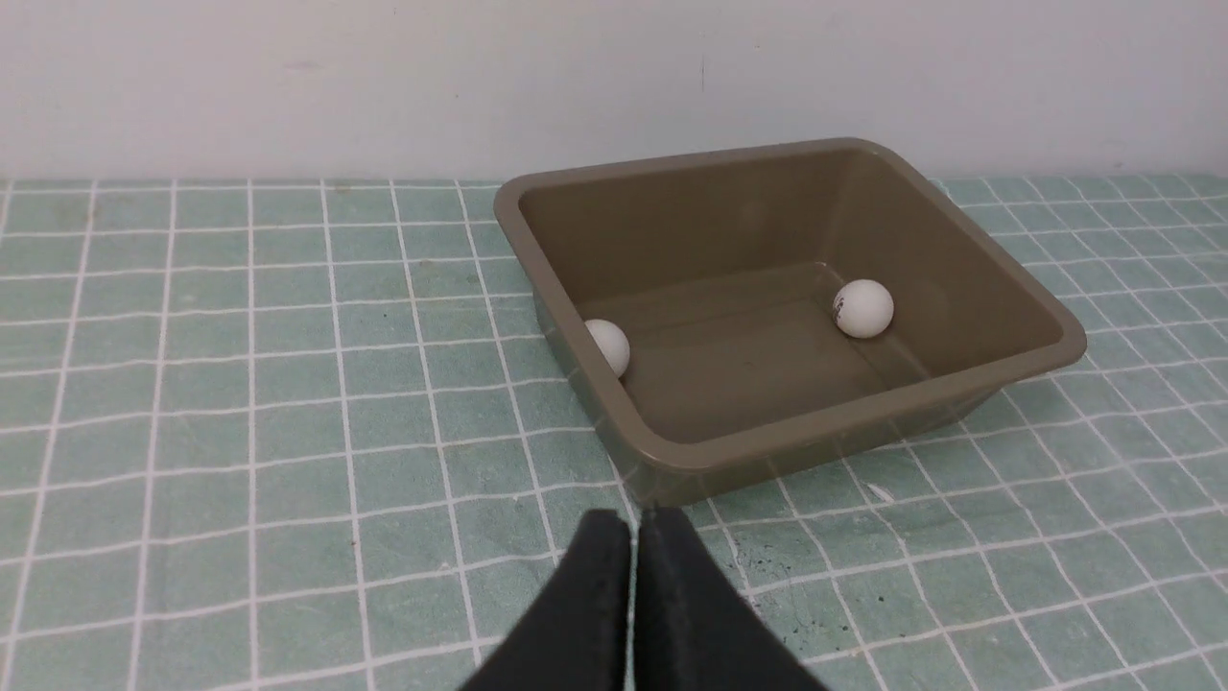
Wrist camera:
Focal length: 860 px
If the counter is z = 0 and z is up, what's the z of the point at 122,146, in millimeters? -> 25
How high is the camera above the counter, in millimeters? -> 386
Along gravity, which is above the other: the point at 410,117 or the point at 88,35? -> point at 88,35
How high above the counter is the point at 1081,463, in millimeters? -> 0
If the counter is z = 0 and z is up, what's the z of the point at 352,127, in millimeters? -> 43
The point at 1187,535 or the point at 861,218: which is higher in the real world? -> point at 861,218
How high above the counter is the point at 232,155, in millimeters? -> 18
